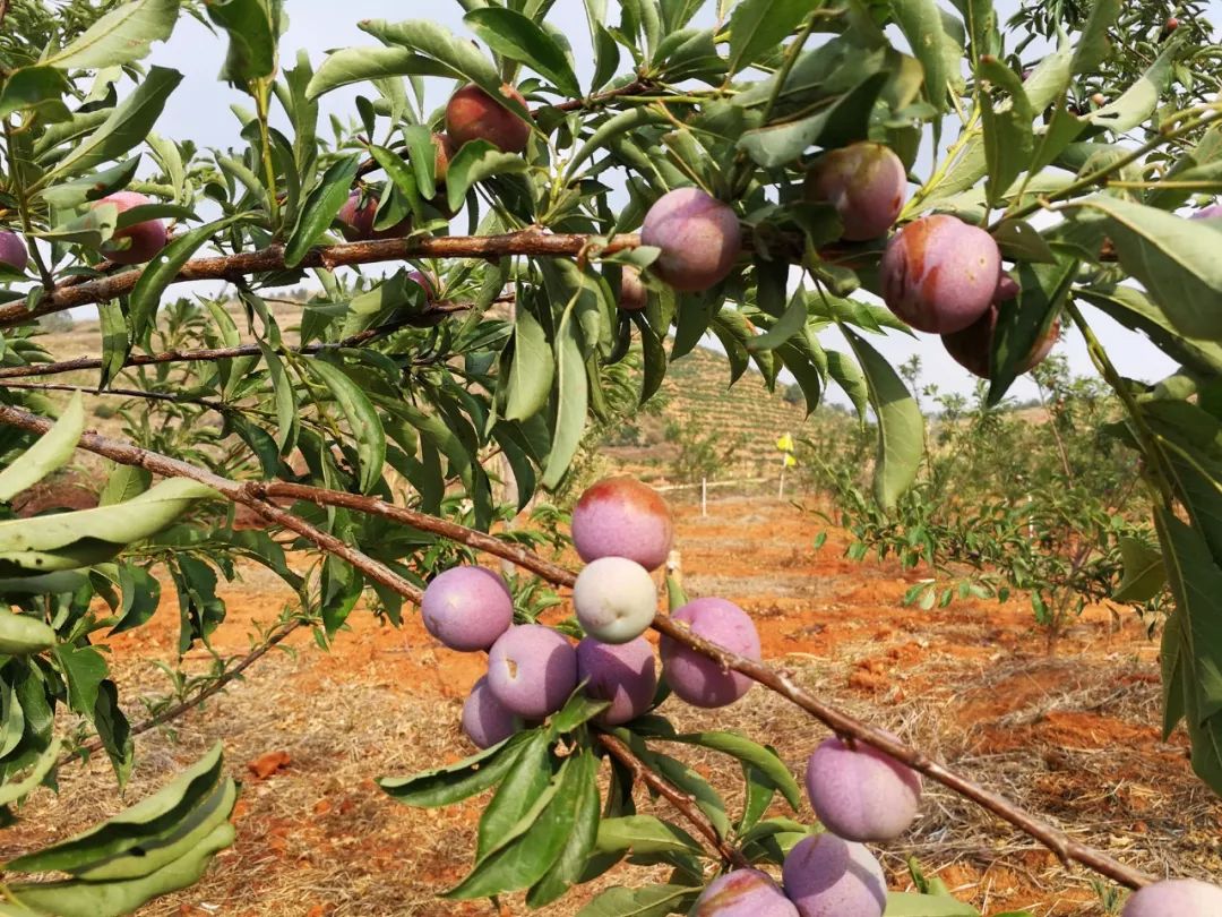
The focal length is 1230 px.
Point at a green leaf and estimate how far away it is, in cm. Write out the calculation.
Location: (130, 822)
Opposite edges: (5, 868), (220, 773)
Apparent size = √((220 − 5)² + (868 − 773)²) = 235 px
Actual size ≈ 7.9 cm
Depth = focal length × actual size ÷ apparent size = 1230 × 7.9 ÷ 235 = 41.3 cm
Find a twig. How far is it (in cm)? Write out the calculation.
Location: (672, 798)
Opposite edges: (599, 733), (747, 867)
Apparent size = √((747 − 599)² + (867 − 733)²) = 200 px
Actual size ≈ 8.6 cm
Depth = focal length × actual size ÷ apparent size = 1230 × 8.6 ÷ 200 = 52.9 cm
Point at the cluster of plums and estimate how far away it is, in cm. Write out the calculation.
Location: (922, 256)
Opposite edges: (827, 153), (1027, 368)
Apparent size = √((1027 − 827)² + (368 − 153)²) = 294 px
Actual size ≈ 10.9 cm
Depth = focal length × actual size ÷ apparent size = 1230 × 10.9 ÷ 294 = 45.6 cm
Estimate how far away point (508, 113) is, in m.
0.629
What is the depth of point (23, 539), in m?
0.466
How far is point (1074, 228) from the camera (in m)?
0.458
